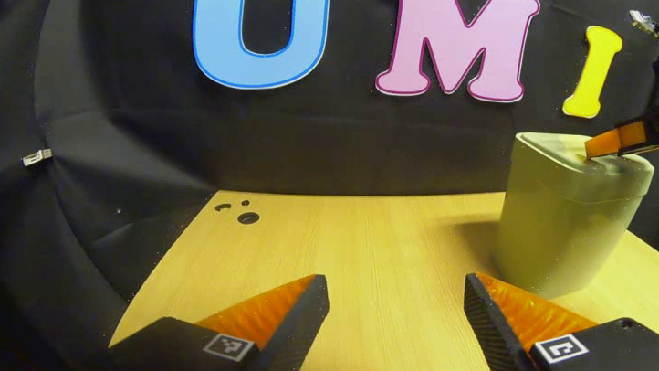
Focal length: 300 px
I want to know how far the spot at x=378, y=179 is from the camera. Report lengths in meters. The spot at x=378, y=179 sits about 0.715 meters away.
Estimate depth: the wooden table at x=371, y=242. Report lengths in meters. It's about 0.603 meters away.
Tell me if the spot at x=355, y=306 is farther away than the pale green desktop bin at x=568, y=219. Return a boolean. true
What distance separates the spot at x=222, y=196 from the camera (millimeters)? Roughly 796 millimeters.
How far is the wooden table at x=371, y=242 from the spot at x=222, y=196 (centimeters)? 44.7 centimeters or so.
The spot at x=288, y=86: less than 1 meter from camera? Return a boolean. true
